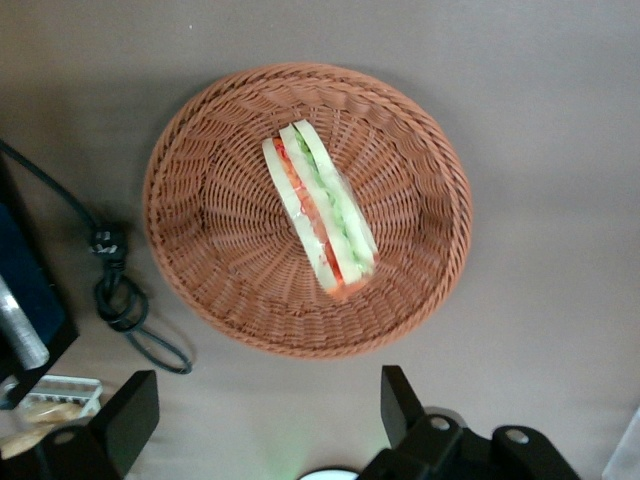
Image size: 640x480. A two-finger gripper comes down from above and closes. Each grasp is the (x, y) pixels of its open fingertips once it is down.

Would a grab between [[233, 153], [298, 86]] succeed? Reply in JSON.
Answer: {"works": false, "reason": "misses"}

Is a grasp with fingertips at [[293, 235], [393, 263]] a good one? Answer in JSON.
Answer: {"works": false, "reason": "slips"}

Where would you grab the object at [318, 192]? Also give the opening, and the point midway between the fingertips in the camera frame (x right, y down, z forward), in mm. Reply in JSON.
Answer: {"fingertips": [[314, 276], [374, 212]], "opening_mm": 73, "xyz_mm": [16, 1, 297]}

